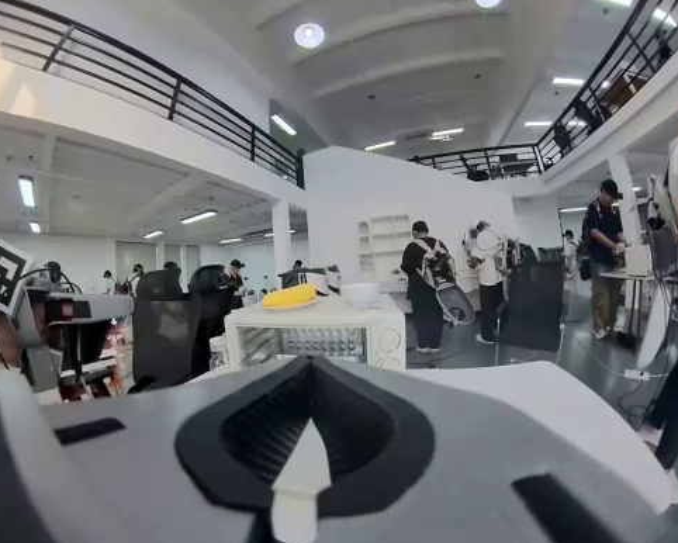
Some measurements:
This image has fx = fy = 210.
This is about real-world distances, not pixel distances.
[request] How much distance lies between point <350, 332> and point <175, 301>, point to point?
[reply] 0.95 m.
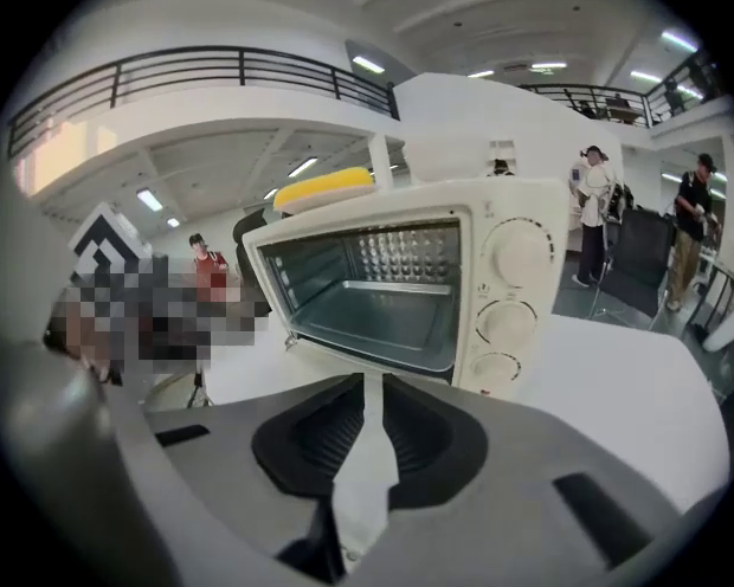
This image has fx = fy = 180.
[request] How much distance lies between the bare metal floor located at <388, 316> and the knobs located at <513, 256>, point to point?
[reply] 0.24 m.
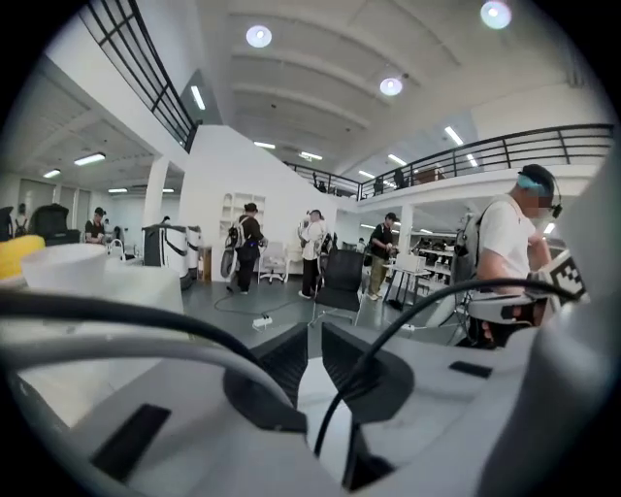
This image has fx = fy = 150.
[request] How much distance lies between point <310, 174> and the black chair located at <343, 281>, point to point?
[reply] 4.44 m.
